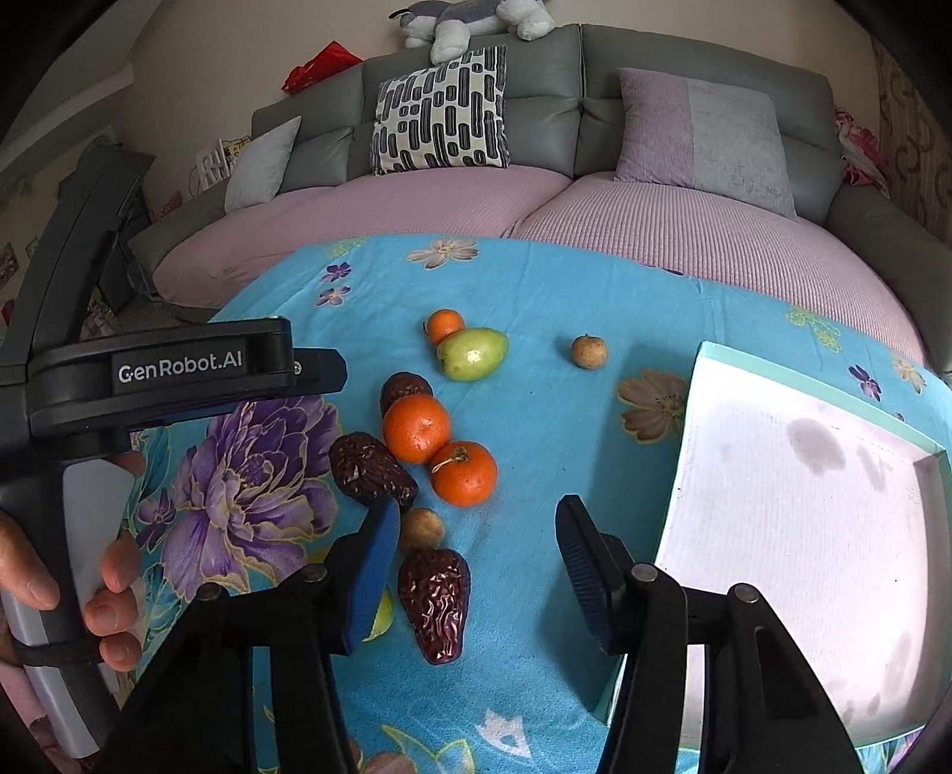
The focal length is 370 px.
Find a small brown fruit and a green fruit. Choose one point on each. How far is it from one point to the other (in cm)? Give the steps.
Small brown fruit: pixel (589, 350), depth ≈ 23.9 cm
Green fruit: pixel (470, 353), depth ≈ 24.2 cm
Offset across the image ≈ 8.1 cm
Depth offset = 24.2 − 23.9 = 0.3 cm
Straight-line distance = √(offset across the image² + depth offset²) = √(8.1² + 0.3²) = 8.1 cm
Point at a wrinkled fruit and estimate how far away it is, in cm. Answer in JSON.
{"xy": [434, 576], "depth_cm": 14.1}
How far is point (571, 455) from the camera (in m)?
0.204
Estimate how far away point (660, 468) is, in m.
0.188
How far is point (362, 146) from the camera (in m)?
0.966
